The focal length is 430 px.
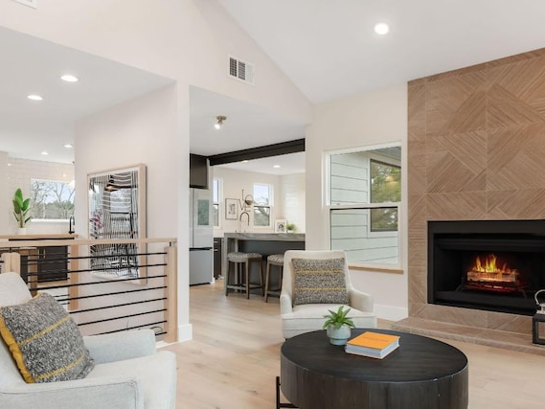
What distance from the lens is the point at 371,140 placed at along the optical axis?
5.24m

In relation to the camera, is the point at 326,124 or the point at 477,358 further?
the point at 326,124

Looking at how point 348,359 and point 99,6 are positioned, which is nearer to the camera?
point 348,359

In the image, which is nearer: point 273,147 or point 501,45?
point 501,45

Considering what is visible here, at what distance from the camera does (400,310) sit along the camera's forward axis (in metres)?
4.92

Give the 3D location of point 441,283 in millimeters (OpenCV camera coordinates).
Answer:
(1877, 874, 4743)

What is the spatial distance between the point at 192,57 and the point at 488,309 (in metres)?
3.93

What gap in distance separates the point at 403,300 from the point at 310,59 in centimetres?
297

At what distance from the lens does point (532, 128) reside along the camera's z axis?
408cm

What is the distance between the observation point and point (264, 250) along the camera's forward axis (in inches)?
273

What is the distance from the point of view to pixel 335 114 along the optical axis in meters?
5.57

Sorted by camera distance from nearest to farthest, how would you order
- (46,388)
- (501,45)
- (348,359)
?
(46,388)
(348,359)
(501,45)

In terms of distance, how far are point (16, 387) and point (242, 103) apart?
378 cm

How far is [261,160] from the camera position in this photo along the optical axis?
8.97 meters

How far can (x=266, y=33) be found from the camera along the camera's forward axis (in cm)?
467

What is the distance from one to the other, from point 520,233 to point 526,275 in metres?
0.54

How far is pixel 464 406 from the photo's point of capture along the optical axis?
2140 millimetres

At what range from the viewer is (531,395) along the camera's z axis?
9.15ft

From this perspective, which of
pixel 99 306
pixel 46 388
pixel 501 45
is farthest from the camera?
pixel 99 306

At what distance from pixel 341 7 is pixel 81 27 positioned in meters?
2.32

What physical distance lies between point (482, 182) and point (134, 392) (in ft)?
12.9

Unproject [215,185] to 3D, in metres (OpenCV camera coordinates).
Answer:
(-1.29, -0.44, 9.80)

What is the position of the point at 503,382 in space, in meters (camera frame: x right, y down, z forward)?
(1.63, 1.26, 3.00)
